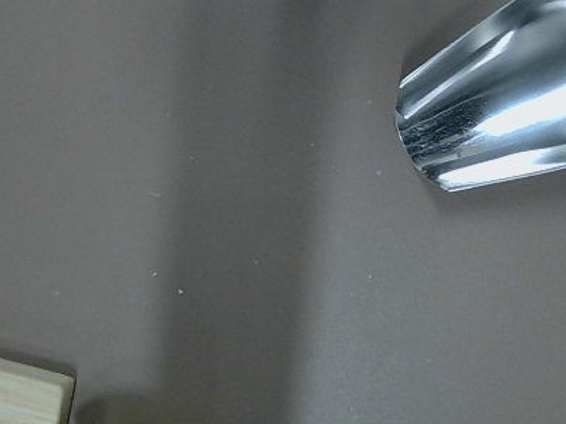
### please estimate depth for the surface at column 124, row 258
~42.4 cm

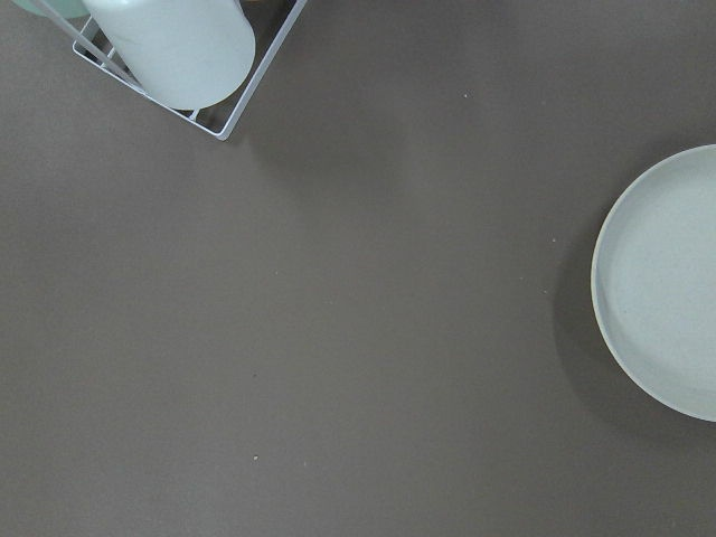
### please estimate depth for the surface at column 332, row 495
~39.5 cm

